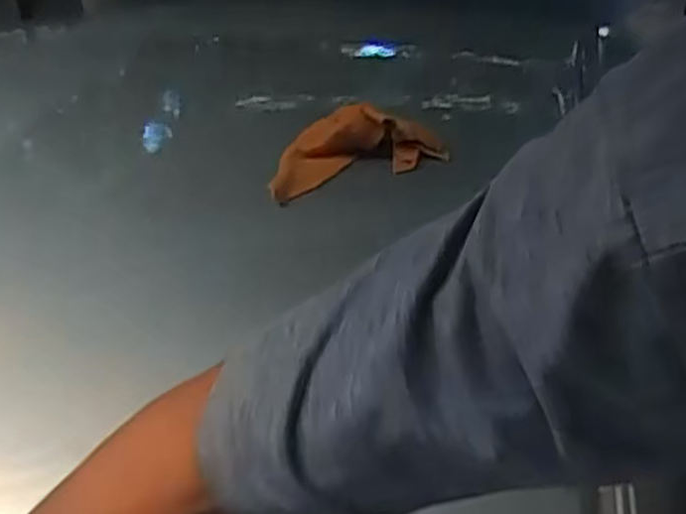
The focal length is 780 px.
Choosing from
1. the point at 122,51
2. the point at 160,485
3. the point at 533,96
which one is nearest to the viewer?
the point at 160,485

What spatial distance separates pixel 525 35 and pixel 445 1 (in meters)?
0.199

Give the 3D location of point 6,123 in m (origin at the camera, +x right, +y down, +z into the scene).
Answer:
(-0.611, -0.242, 1.416)

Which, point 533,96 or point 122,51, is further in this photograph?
point 533,96

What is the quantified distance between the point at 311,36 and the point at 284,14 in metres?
0.107

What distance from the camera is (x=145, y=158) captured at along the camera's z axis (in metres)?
1.641

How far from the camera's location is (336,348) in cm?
25.4

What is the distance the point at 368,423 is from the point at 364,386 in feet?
0.036

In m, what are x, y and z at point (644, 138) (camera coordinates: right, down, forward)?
(0.071, -0.028, 0.185)

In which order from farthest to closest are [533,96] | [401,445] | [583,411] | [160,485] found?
[533,96] > [160,485] > [401,445] > [583,411]

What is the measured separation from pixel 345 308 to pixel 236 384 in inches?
2.13

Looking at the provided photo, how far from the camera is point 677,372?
0.197 meters

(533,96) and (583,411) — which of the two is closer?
(583,411)

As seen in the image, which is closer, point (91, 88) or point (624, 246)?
point (624, 246)

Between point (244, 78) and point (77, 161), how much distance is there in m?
0.402

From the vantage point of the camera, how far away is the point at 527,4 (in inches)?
56.76

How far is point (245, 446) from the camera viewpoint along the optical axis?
0.264 meters

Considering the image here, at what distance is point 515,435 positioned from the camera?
22.9 cm

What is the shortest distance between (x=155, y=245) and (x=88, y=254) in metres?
0.152

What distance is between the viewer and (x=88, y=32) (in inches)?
52.67

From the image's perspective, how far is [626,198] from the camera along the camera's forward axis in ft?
0.598

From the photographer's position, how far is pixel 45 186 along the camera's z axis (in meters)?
1.609

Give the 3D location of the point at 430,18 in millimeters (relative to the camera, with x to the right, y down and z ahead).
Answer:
(152, -416, 1369)
